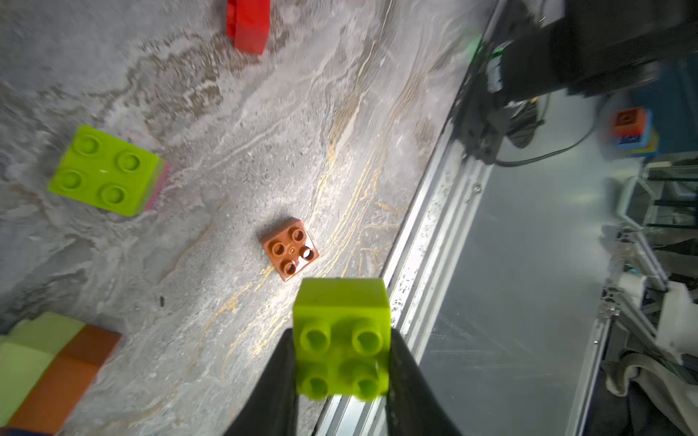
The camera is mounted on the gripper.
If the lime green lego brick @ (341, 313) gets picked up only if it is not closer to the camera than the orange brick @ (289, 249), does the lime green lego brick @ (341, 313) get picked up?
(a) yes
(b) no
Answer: b
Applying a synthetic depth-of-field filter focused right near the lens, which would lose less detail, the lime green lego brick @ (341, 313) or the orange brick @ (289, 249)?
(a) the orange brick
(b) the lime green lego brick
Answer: b
